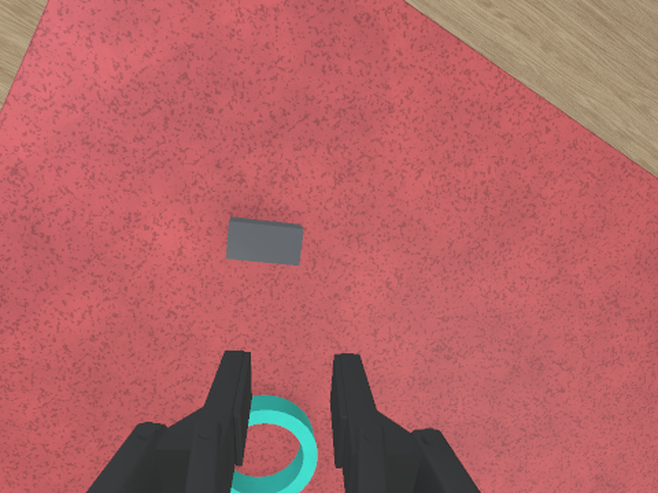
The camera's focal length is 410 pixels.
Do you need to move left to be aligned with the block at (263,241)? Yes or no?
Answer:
yes
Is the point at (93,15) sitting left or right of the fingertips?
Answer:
left
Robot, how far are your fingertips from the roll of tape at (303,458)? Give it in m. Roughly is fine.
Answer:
0.28
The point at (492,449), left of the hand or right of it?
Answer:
right
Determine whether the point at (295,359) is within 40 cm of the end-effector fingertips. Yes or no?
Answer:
yes
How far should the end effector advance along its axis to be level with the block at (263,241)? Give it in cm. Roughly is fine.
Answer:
19
